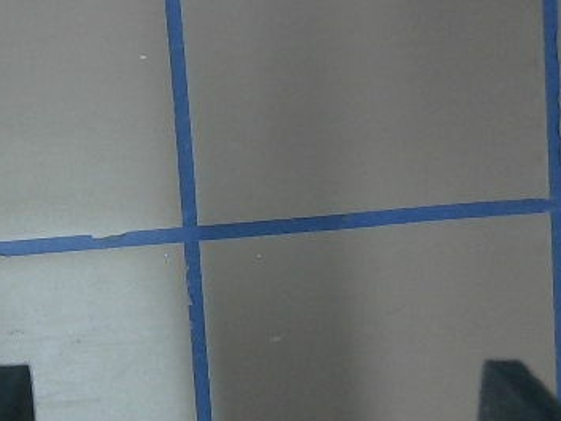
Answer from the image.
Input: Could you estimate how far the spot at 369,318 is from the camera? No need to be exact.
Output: 0.50m
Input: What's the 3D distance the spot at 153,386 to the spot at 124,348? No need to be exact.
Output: 0.03m
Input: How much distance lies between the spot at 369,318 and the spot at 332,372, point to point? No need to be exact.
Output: 0.04m
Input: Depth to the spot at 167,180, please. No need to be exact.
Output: 0.48m
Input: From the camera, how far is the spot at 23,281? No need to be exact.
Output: 0.47m
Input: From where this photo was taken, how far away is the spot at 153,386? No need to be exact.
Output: 0.49m
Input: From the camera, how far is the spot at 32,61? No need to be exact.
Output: 0.46m
